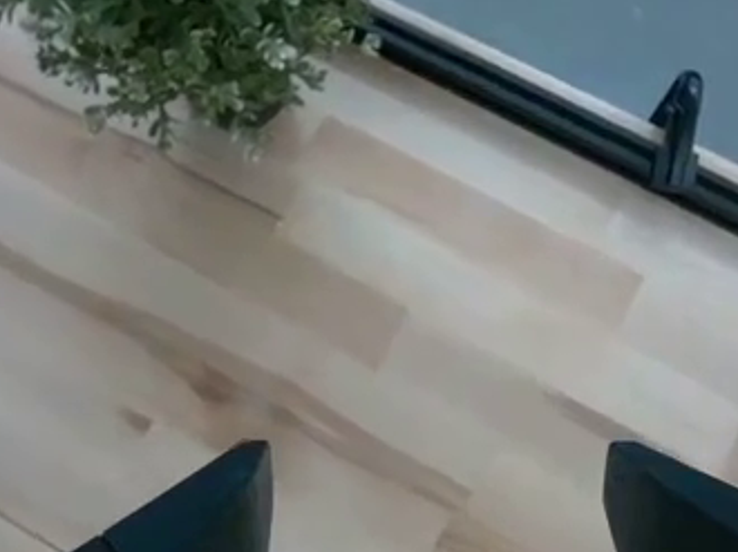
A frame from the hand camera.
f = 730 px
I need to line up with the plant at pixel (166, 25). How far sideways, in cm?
Left: 11.0 cm.
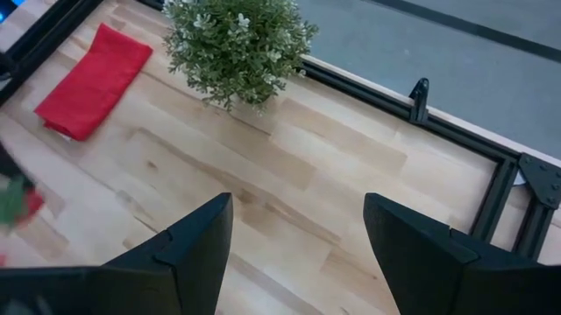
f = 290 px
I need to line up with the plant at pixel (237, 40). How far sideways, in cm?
Left: 5.9 cm.
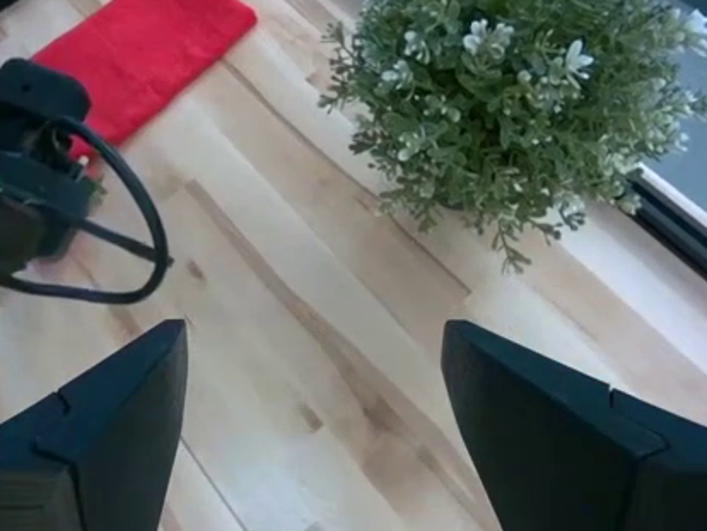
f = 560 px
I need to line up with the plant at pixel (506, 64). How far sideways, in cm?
Right: 9.8 cm.
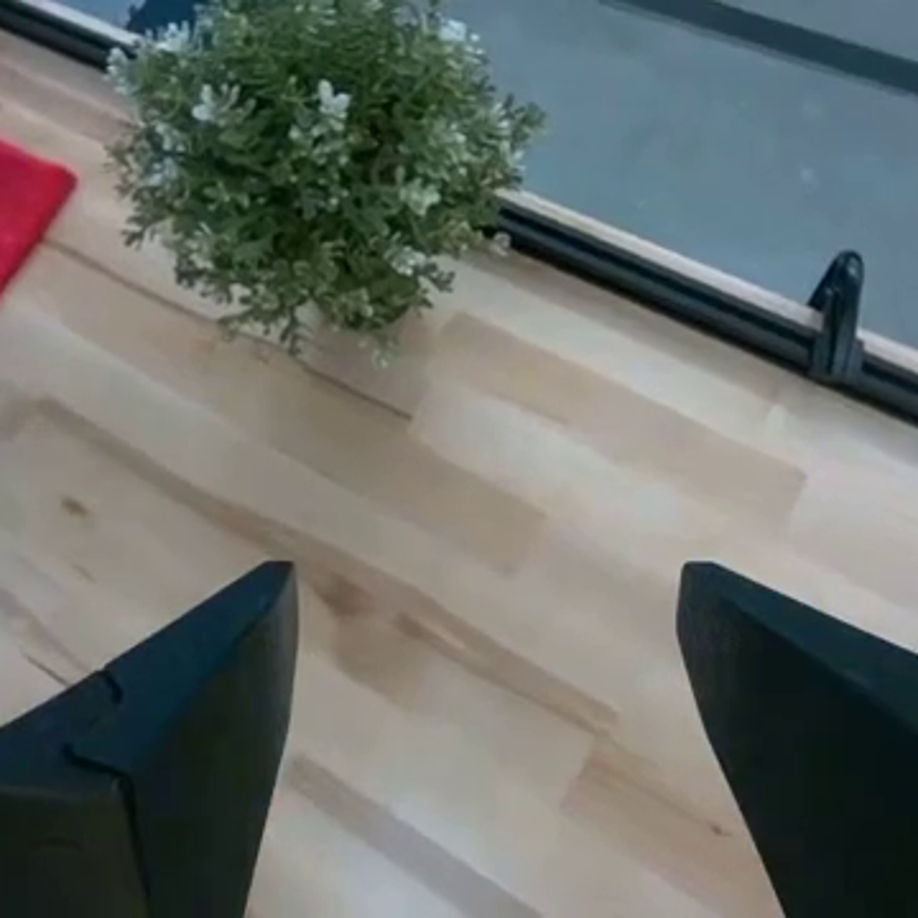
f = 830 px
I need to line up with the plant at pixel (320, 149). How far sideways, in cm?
Left: 5.6 cm.
